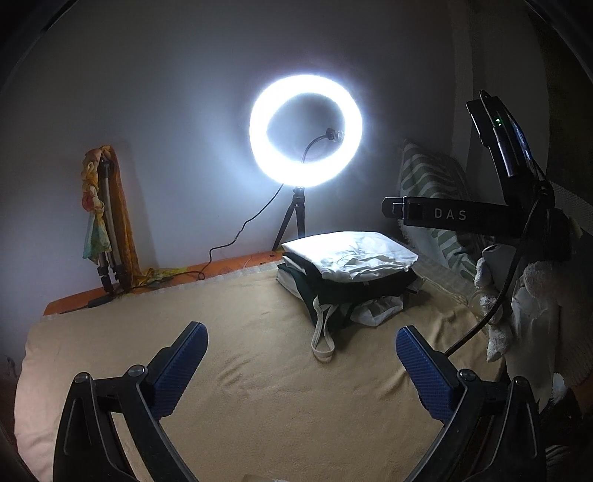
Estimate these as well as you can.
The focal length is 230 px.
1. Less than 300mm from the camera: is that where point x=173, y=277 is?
no
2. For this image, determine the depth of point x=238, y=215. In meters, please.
0.553m
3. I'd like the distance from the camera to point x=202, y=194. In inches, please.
19.1in
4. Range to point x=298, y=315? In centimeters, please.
41.6cm
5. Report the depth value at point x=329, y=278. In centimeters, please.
38.0cm
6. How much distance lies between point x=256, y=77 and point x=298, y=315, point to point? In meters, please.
0.536m
